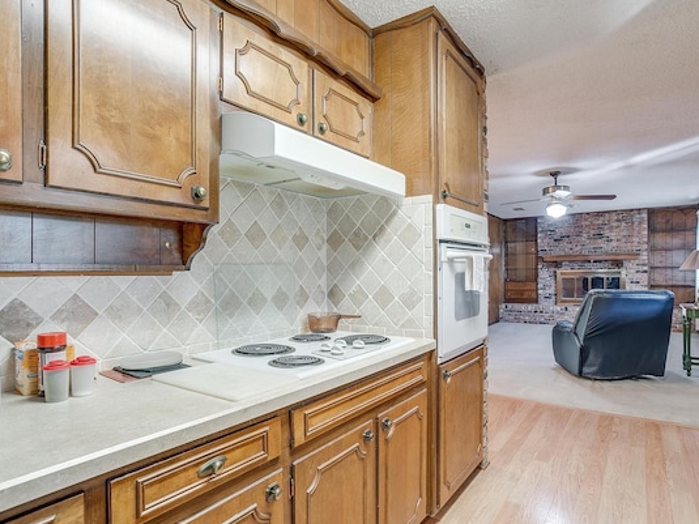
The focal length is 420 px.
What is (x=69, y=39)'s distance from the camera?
3.28 feet

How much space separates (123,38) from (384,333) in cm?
157

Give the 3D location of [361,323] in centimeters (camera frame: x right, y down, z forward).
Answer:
(6, 32, 217)

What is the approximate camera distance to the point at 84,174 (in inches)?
40.3

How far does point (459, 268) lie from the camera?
2134 millimetres

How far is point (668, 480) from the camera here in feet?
7.93

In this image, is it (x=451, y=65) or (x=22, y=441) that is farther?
(x=451, y=65)

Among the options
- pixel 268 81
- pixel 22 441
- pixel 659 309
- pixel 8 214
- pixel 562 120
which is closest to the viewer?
pixel 22 441

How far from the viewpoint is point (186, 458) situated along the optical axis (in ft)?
3.01

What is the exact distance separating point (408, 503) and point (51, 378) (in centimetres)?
143

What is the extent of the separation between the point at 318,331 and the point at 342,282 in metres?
0.30

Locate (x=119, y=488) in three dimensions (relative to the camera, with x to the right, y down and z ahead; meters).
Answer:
(-0.44, 0.44, 0.81)

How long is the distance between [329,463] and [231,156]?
107cm

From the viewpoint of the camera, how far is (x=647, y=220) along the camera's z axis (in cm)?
831

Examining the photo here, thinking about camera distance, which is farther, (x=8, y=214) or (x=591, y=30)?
(x=591, y=30)

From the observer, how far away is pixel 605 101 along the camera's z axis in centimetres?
299

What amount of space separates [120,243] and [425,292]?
128 cm

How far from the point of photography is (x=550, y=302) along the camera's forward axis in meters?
9.04

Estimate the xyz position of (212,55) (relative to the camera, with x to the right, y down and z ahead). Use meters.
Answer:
(-0.43, -0.65, 1.32)

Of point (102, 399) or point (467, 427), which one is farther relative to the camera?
point (467, 427)

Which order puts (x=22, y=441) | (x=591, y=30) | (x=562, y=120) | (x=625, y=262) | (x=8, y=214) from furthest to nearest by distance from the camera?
(x=625, y=262) → (x=562, y=120) → (x=591, y=30) → (x=8, y=214) → (x=22, y=441)

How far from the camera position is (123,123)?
3.61ft

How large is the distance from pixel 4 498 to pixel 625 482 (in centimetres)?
287
